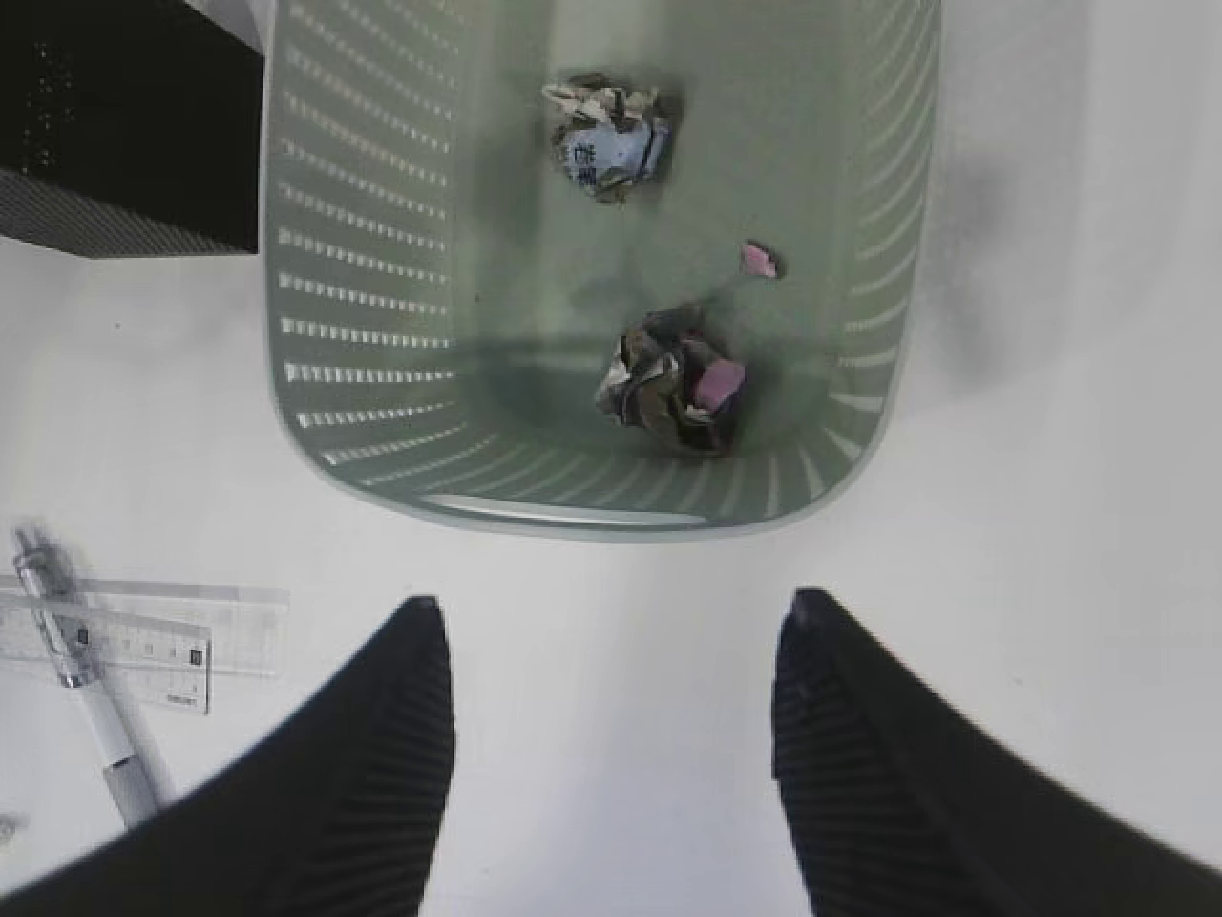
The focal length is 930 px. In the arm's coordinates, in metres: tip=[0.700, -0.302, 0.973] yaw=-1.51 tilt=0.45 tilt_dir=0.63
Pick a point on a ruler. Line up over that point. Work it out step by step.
Ruler: pixel (155, 660)
Spot straight below the gripper: (699, 515)
Gap right in the image ≈ -0.206 m
Gap up in the image ≈ -0.070 m
Image right, in the arm's axes = (cos(yaw), sin(yaw)) = (cos(-1.51), sin(-1.51)) = (0.061, -0.998)
Image up, in the arm's axes = (-sin(yaw), cos(yaw)) = (0.998, 0.061)
Move = gap right · image right + gap up · image up = -0.206 · (0.061, -0.998) + (-0.070) · (0.998, 0.061) = (-0.082, 0.201) m
Goal = tip + move = (0.700, -0.302) + (-0.082, 0.201) = (0.618, -0.101) m
Distance to move = √((-0.082)² + 0.201²) = 0.217 m
Already lined up (within 0.02 m)? 0.217 ≥ 0.02, so no
